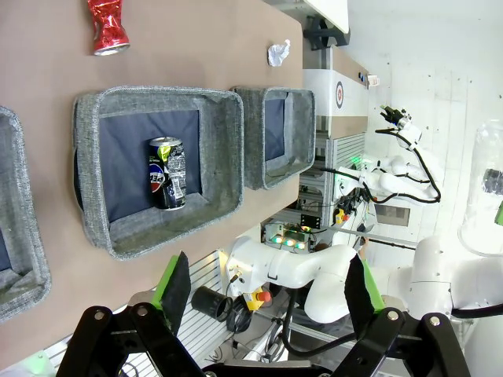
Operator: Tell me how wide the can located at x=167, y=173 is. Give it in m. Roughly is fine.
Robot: Just about 0.06 meters.
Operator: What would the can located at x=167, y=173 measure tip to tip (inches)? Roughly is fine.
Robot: Looks like 4 inches.
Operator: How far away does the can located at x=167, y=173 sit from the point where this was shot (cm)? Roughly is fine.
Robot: 43 centimeters, roughly.
